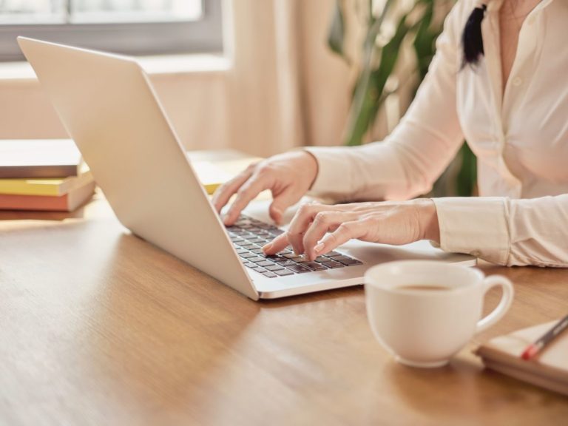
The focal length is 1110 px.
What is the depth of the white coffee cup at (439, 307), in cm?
82.2
